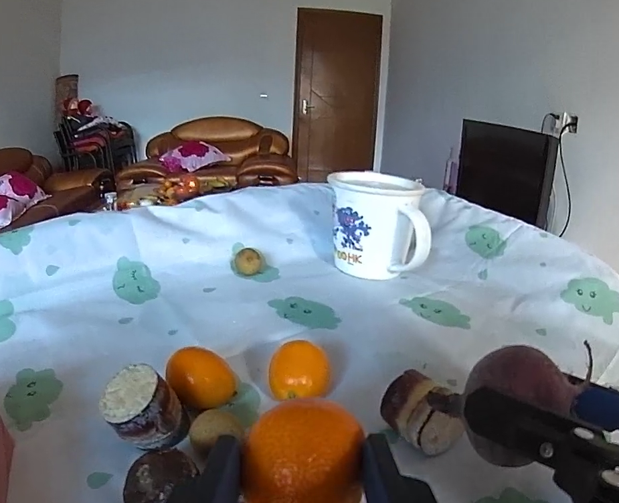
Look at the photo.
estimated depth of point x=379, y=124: 14.2 feet.
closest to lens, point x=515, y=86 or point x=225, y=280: Point x=225, y=280.
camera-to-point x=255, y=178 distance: 11.0 feet.
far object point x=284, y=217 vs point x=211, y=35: Point x=211, y=35.
